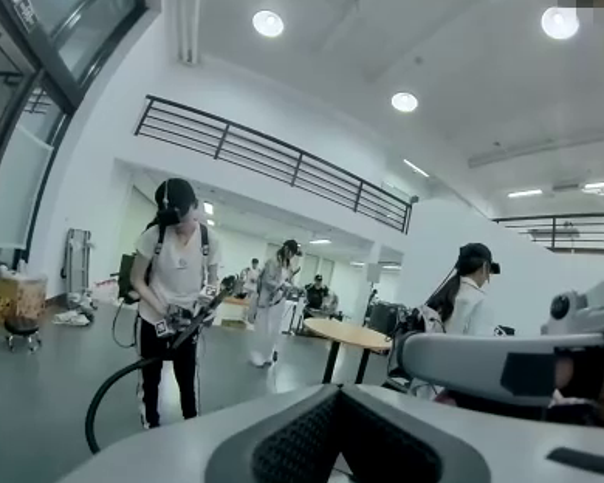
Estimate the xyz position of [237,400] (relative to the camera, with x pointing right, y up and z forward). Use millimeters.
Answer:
(-646, -1451, 1873)

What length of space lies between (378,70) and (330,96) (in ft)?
4.449

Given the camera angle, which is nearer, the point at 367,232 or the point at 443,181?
the point at 367,232

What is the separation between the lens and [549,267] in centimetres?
252.8

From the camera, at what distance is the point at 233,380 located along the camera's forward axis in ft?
7.458

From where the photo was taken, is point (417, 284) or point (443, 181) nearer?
point (417, 284)

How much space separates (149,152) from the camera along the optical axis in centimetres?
386.9

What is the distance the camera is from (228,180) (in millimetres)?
4407

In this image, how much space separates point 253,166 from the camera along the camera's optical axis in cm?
468.4

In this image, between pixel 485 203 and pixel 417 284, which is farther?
pixel 485 203

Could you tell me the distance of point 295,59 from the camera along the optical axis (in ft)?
15.565

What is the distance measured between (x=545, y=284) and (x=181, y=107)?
7096 mm

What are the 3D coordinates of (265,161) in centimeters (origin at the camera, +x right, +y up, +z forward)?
(-75.9, 163.7, 479.5)

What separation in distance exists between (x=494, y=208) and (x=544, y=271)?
689.8 centimetres

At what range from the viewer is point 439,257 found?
178.89 inches

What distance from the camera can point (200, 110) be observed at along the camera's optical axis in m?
4.258

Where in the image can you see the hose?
[92, 411]

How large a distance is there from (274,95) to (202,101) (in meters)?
1.591
